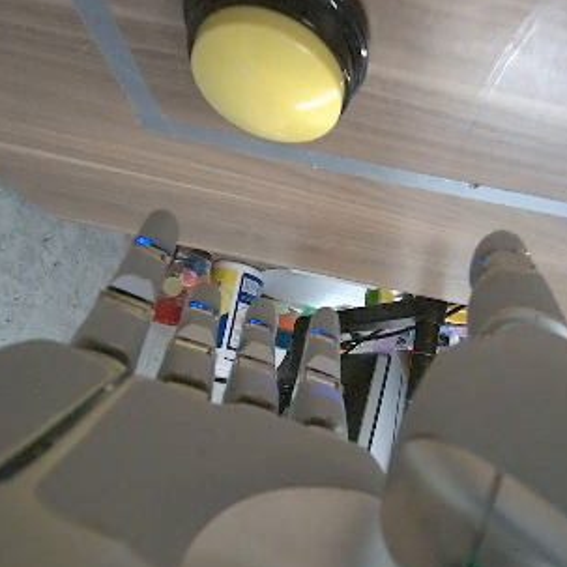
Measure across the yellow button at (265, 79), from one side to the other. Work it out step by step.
Actual size ≈ 5.7 cm
Edge pixels: (241, 128), (294, 21)
Apparent size = √((294 - 241)² + (128 - 21)²) = 119 px
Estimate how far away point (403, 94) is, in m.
0.223
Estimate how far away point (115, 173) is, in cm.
37.7
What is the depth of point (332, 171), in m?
0.306
